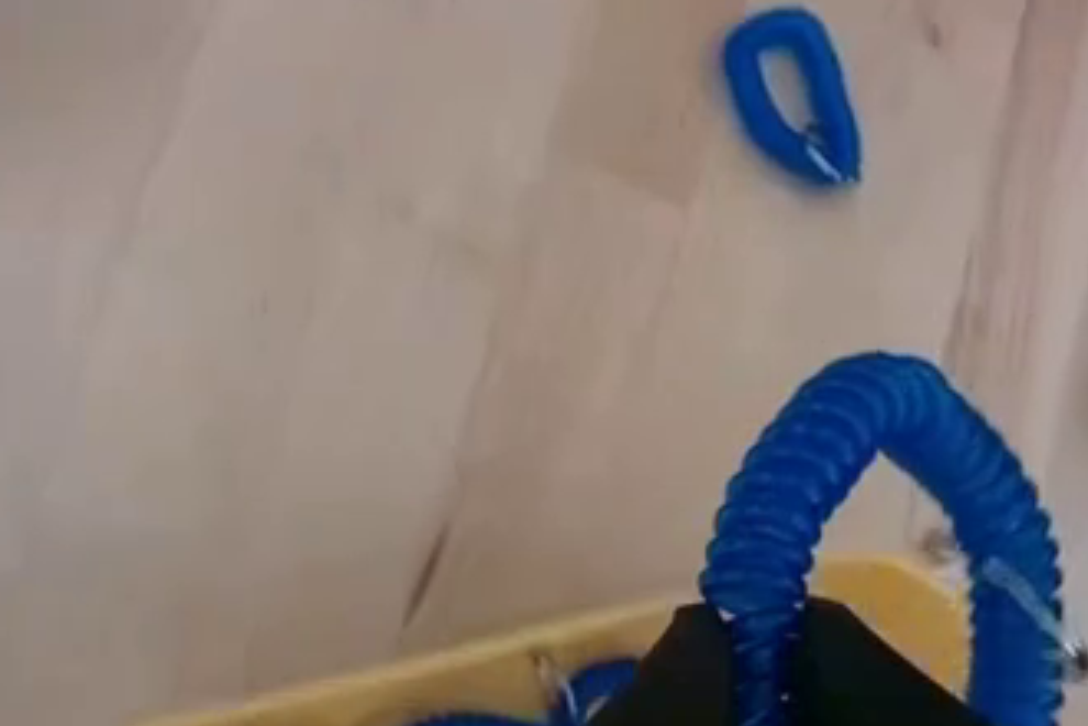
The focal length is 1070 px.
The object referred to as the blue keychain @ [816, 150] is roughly five centimetres long.
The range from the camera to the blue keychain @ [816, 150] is thirty-two centimetres.
